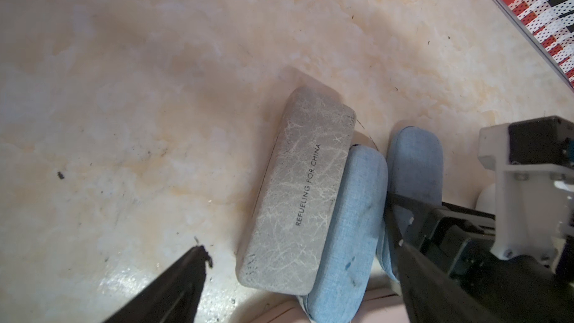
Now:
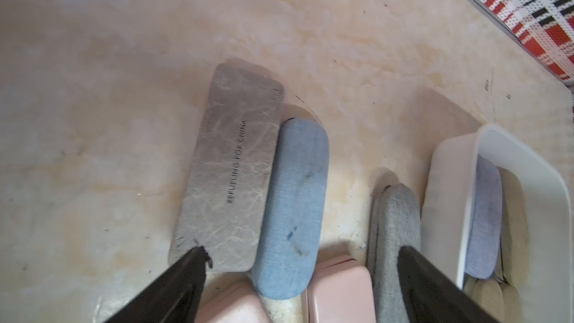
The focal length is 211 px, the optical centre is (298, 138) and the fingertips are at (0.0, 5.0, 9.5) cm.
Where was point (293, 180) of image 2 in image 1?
[356, 210]
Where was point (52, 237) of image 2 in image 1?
[132, 233]
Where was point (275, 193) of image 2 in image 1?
[338, 221]
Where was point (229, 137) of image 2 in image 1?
[304, 159]
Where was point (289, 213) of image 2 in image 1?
[349, 243]
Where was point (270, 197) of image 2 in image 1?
[333, 224]
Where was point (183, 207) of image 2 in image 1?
[257, 224]
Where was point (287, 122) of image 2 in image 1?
[353, 149]
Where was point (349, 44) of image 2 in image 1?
[411, 73]
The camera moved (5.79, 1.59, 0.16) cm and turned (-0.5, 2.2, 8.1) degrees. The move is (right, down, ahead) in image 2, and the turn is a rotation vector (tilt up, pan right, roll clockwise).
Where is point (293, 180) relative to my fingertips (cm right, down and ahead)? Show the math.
Same point in image 1: (356, 210)
Lens distortion: small
Without the rotation = (356, 210) rotated by (0.5, -2.2, -8.1) degrees = (357, 199)
Disparity in x = 357 − 293 = 64 px
Pixels from centre = 357 − 298 = 59 px
Depth = (focal length × move right − pixels from centre × move ahead) / disparity = (211 × 5.79 − 59 × 0.16) / 64 = (1221.69 − 9.44) / 64 = 1212.25 / 64 = 18.9 cm
Right of the camera ≈ -0.4 cm
Down from the camera ≈ 3.5 cm
From the fingertips = (right, down, depth) − fingertips = (-0.4, 3.5, 18.9) − (0.0, 5.0, 9.5) = (-0.4, -1.5, 9.4) cm
Between the fingers? no
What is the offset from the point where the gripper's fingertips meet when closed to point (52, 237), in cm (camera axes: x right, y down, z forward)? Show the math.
Same point in image 1: (132, 233)
Lens distortion: small
Without the rotation = (132, 233) rotated by (0.5, -2.2, -8.1) degrees = (135, 257)
Disparity in x = 135 − 52 = 83 px
Pixels from centre = 135 − 298 = -163 px
Depth = (focal length × move right − pixels from centre × move ahead) / disparity = (211 × 5.79 − (-163) × 0.16) / 83 = (1221.69 − (-26.08)) / 83 = 1247.77 / 83 = 15.0 cm
Right of the camera ≈ -17.6 cm
Down from the camera ≈ 6.6 cm
From the fingertips = (right, down, depth) − fingertips = (-17.6, 6.6, 15.0) − (0.0, 5.0, 9.5) = (-17.6, 1.6, 5.5) cm
Between the fingers? no
